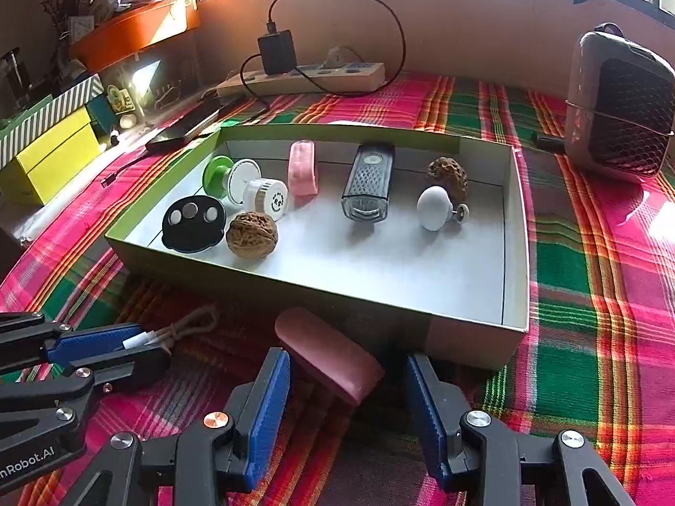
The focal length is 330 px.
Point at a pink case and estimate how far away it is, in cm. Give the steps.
Location: (335, 360)
Edge pixels: (310, 373), (340, 333)
Apparent size = √((340 - 310)² + (373 - 333)²) = 50 px
True size ≈ 2.0 cm
Distance from the camera = focal length · true size / apparent size = 330 · 2.0 / 50 = 13.2 cm
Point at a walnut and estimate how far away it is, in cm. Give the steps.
Location: (252, 233)
Edge pixels: (251, 211), (251, 258)
Apparent size = 258 - 211 = 47 px
True size ≈ 2.7 cm
Distance from the camera = focal length · true size / apparent size = 330 · 2.7 / 47 = 19.0 cm
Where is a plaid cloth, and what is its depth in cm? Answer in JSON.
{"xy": [352, 468], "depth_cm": 11.3}
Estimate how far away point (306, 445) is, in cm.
12.1
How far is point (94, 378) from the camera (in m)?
0.10
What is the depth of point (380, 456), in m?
0.12
